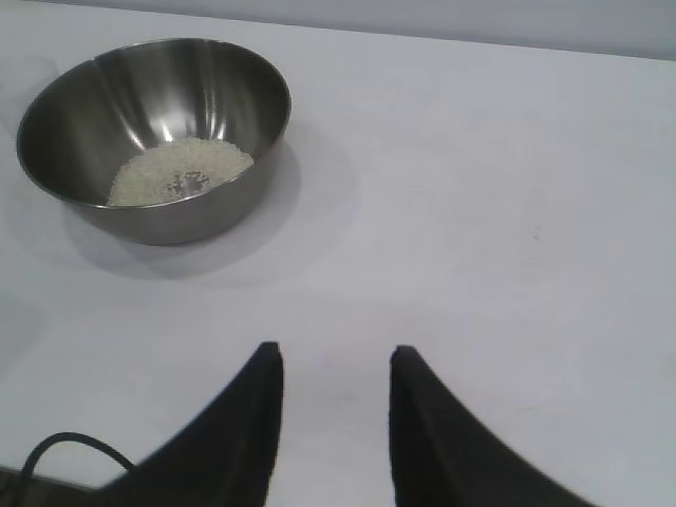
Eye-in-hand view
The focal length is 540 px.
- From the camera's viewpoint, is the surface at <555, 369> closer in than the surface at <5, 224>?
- Yes.
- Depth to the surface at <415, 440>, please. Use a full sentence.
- The camera sees the surface at <415, 440> at a depth of 9.4 cm.
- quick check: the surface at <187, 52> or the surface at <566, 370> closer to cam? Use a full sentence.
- Of the surface at <187, 52> and the surface at <566, 370>, the shallower in depth is the surface at <566, 370>.
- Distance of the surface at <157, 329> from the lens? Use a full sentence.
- The estimated depth of the surface at <157, 329> from the camera is 38.7 cm.
